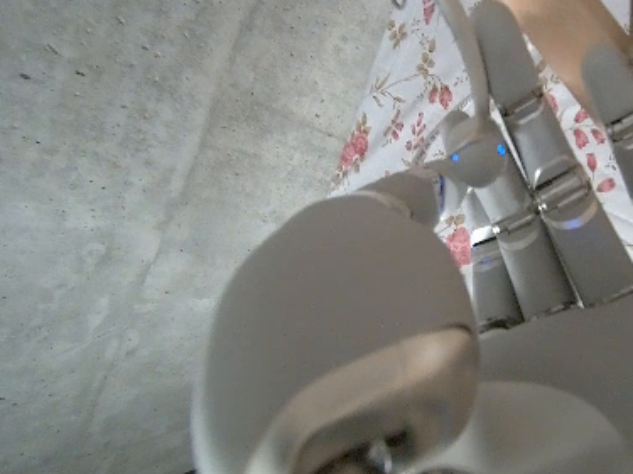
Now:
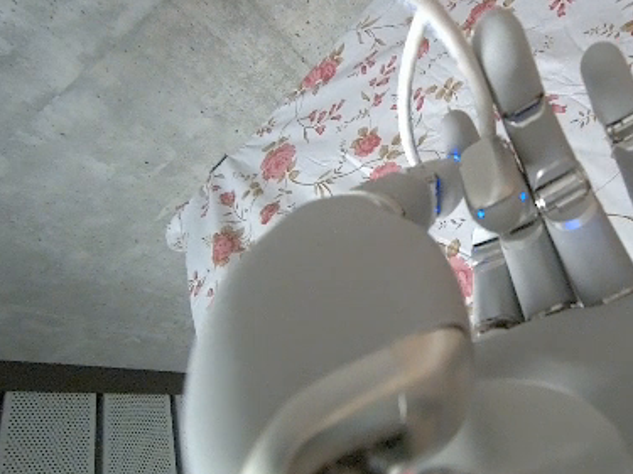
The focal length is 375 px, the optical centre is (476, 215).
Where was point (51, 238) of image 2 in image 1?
[188, 373]
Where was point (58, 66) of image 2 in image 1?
[141, 243]
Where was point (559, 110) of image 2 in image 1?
hidden
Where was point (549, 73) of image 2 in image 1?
hidden
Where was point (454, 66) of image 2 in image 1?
hidden
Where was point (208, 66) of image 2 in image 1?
[253, 182]
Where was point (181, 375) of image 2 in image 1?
hidden
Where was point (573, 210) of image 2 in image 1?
moved
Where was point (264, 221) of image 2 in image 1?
hidden
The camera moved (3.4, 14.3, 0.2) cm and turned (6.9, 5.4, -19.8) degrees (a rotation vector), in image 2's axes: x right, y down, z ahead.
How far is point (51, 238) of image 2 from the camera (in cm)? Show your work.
Same point in image 1: (188, 373)
Lens distortion: small, but non-square pixels can throw off triangulation
Estimated depth ≈ 83.8 cm
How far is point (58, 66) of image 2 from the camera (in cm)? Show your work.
Same point in image 1: (141, 243)
Lens distortion: small, but non-square pixels can throw off triangulation
Estimated depth ≈ 67.5 cm
